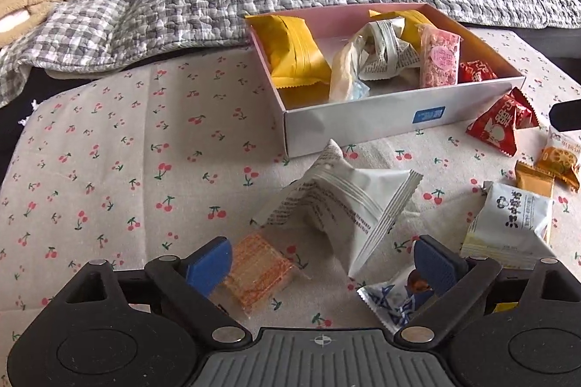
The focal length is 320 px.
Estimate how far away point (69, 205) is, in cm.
21.8
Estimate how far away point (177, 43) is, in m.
0.350
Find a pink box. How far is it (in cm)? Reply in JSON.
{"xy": [394, 108], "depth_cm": 25.2}
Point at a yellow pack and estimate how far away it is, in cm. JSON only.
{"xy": [296, 59], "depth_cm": 28.8}
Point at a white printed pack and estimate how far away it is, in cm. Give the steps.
Location: (351, 204)
Endpoints: (302, 176), (389, 229)
Span in the image = √((389 - 302)² + (229 - 176)²) = 102 px
True span ≈ 6.4 cm
Depth = focal length · true span / span in the image = 320 · 6.4 / 102 = 20.1 cm
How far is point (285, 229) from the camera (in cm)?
22.0
